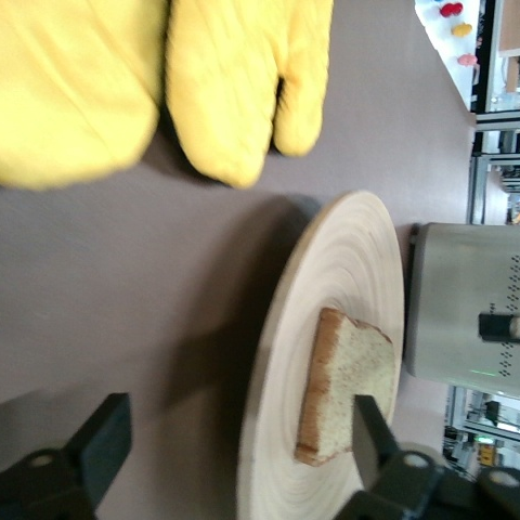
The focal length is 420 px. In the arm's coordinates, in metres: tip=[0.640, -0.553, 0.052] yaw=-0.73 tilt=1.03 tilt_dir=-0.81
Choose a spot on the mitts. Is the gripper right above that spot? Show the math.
Mitts: at (113, 77)
Going straight down, the gripper lands at: (145, 393)
Offset right in the picture ≈ -0.023 m
Offset up in the picture ≈ 0.129 m
Picture right, in the arm's axes = (cos(yaw), sin(yaw)) = (cos(-0.73), sin(-0.73)) = (0.745, -0.667)
Picture up, in the arm's axes = (-sin(yaw), cos(yaw)) = (0.667, 0.745)
Move = offset right × picture right + offset up × picture up = -0.023 × (0.745, -0.667) + 0.129 × (0.667, 0.745) = (0.069, 0.111) m
Goal = tip + move = (0.640, -0.553) + (0.069, 0.111) = (0.709, -0.442) m
Distance to move = √(0.069² + 0.111²) = 0.131 m
Lined up (within 0.02 m)? 0.131 ≥ 0.02, so no
